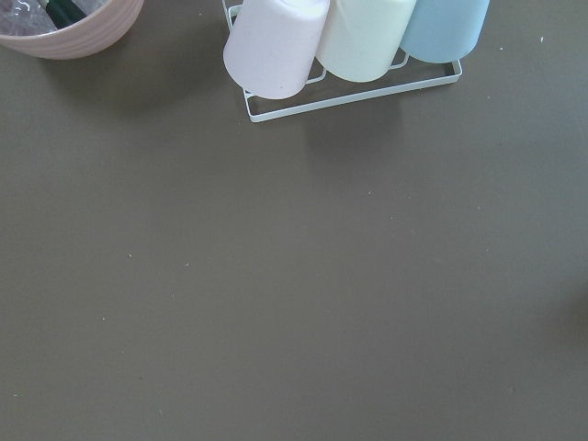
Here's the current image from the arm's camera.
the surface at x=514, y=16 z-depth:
18.5 in
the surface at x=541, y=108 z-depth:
17.7 in
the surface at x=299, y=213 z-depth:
17.1 in
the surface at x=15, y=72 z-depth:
18.4 in
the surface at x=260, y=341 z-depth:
16.2 in
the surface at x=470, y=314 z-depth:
16.2 in
